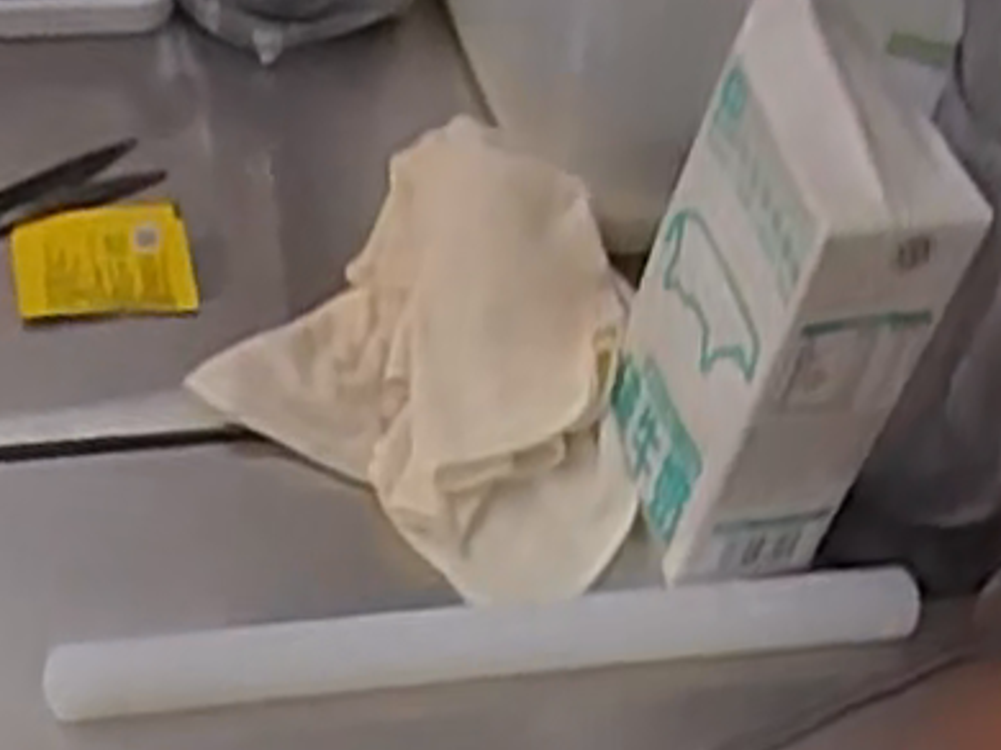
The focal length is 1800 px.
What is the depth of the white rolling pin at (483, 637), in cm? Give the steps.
Endpoints: (44, 687), (921, 599)
True size ≈ 32.2 cm
Size in pixels = √((921 - 44)² + (687 - 599)²) = 881 px
Depth = focal length · true size / size in pixels = 1800 · 32.2 / 881 = 65.8 cm
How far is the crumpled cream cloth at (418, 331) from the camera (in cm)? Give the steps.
Endpoints: (255, 334), (589, 588)
True size ≈ 16.9 cm
Size in pixels = √((589 - 255)² + (588 - 334)²) = 420 px
Depth = focal length · true size / size in pixels = 1800 · 16.9 / 420 = 72.4 cm
